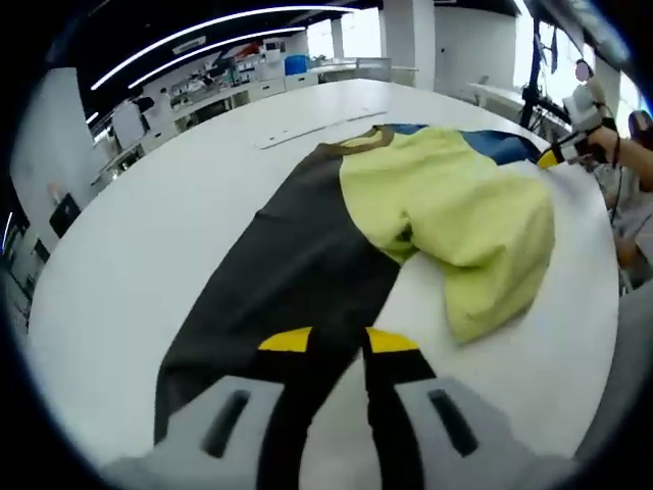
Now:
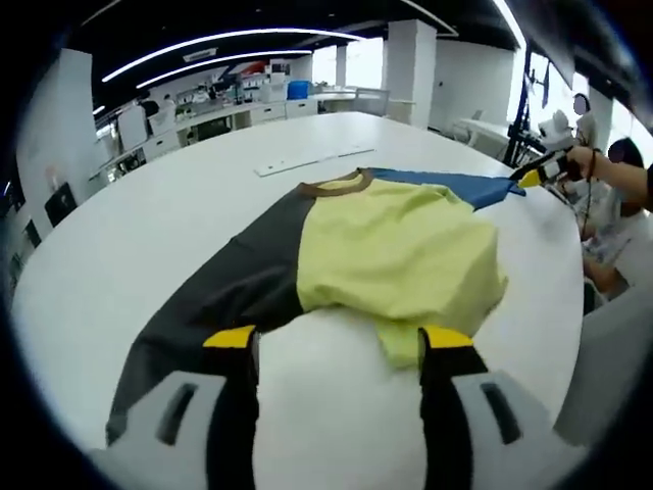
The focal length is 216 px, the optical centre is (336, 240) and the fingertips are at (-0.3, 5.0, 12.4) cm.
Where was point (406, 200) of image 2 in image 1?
[434, 149]
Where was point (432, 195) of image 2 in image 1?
[459, 142]
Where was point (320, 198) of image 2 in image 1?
[346, 156]
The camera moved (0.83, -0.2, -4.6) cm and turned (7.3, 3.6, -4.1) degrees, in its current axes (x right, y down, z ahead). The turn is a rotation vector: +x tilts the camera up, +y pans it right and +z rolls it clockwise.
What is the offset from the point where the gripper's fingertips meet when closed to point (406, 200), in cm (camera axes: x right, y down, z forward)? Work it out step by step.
Same point in image 1: (434, 149)
Lens distortion: too large to triangulate
Estimated depth ≈ 27.8 cm
Right of the camera ≈ 9.5 cm
Down from the camera ≈ -5.3 cm
From the fingertips = (right, down, depth) - fingertips = (9.5, -5.3, 27.8) - (-0.3, 5.0, 12.4) = (9.8, -10.3, 15.4) cm
Between the fingers? no
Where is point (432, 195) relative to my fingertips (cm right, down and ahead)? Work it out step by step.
Same point in image 1: (459, 142)
Lens distortion: too large to triangulate
Estimated depth ≈ 27.9 cm
Right of the camera ≈ 13.5 cm
Down from the camera ≈ -6.3 cm
From the fingertips = (right, down, depth) - fingertips = (13.5, -6.3, 27.9) - (-0.3, 5.0, 12.4) = (13.8, -11.3, 15.5) cm
Between the fingers? no
